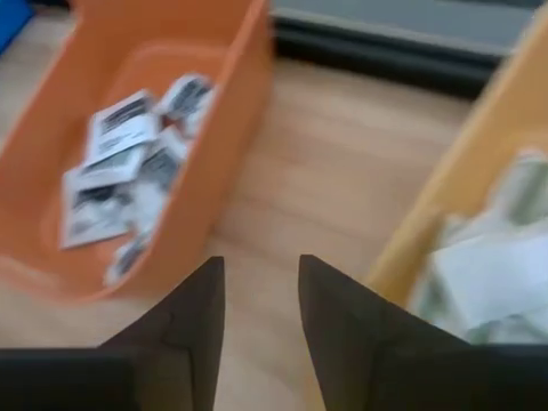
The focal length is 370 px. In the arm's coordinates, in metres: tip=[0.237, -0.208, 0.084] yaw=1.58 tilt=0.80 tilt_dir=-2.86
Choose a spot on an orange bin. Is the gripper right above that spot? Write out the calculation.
Orange bin: pixel (17, 217)
Where the gripper would land: (298, 312)
Gap right in the picture ≈ -0.169 m
Gap up in the picture ≈ 0.061 m
Picture right, in the arm's axes = (cos(yaw), sin(yaw)) = (cos(1.58), sin(1.58)) = (-0.009, 1.000)
Picture up, in the arm's axes = (-sin(yaw), cos(yaw)) = (-1.000, -0.009)
Move = gap right · picture right + gap up · picture up = -0.169 · (-0.009, 1.000) + 0.061 · (-1.000, -0.009) = (-0.059, -0.170) m
Target = tip + move = (0.237, -0.208) + (-0.059, -0.170) = (0.178, -0.378) m
Distance to move = √((-0.059)² + (-0.170)²) = 0.180 m
Lined up (within 0.02 m)? 0.180 ≥ 0.02, so no
